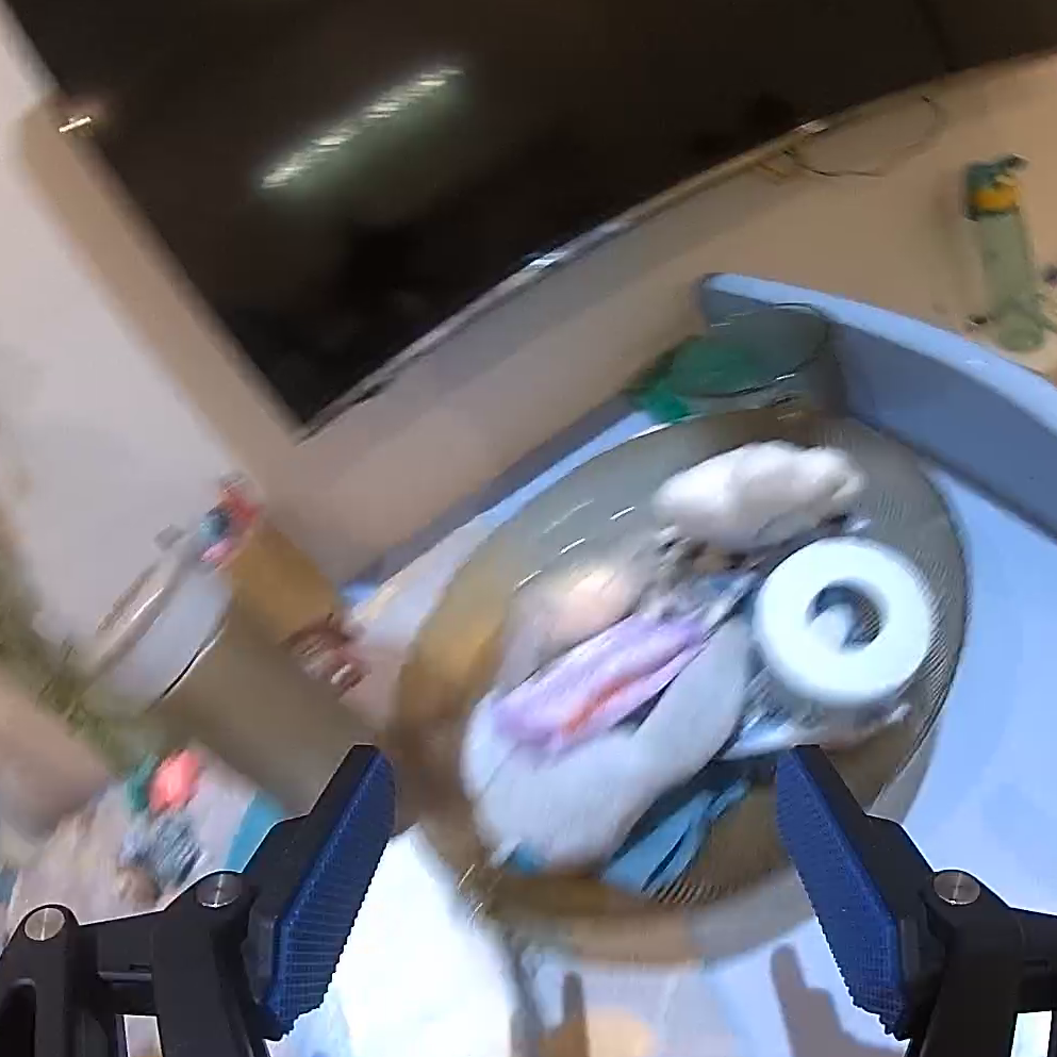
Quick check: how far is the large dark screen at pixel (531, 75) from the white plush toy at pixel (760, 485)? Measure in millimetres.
Roughly 337 mm.

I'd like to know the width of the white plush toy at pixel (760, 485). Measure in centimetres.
4.4 cm

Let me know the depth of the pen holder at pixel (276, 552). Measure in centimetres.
It's roughly 50.5 cm from the lens.

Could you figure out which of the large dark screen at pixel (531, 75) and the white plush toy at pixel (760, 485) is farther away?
My answer is the large dark screen.

